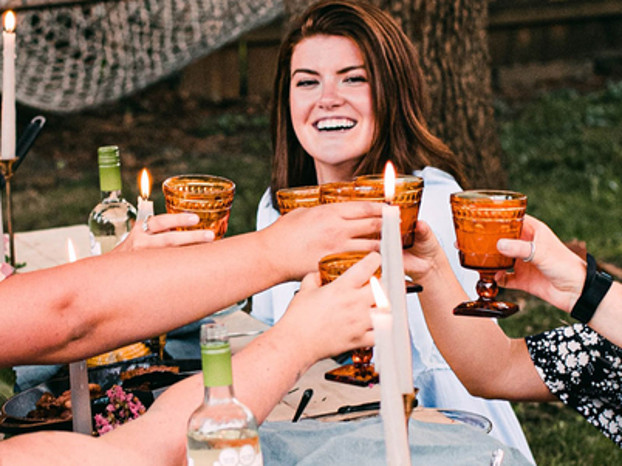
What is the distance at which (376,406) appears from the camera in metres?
2.01

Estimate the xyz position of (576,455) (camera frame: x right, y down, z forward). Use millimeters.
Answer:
(966, 811, 4028)

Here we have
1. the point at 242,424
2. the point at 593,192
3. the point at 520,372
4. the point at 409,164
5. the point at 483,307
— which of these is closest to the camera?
the point at 242,424

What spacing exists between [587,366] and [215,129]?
24.5ft

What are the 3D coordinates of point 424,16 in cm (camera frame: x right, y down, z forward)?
(50, -95, 488)

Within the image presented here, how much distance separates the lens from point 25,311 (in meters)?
1.94

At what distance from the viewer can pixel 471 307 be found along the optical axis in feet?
5.91

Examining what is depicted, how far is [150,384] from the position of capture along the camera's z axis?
213cm

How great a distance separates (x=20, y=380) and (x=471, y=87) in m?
3.17

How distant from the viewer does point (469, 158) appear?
5.02 m

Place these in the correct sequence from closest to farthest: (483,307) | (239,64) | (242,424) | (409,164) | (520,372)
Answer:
(242,424) < (483,307) < (520,372) < (409,164) < (239,64)

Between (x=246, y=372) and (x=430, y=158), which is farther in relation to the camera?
(x=430, y=158)

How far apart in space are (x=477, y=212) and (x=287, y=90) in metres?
1.64

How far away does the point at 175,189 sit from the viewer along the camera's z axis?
2149 millimetres

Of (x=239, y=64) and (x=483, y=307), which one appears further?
(x=239, y=64)

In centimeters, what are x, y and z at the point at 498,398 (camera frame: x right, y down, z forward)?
(42, 37, 248)

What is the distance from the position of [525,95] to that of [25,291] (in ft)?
28.8

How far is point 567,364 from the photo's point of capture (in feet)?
7.99

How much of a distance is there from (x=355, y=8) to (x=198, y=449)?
2.00 meters

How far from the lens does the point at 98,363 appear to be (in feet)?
7.41

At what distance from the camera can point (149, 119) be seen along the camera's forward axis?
990 centimetres

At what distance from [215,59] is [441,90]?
555 cm

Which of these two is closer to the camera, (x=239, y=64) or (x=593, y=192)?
(x=593, y=192)
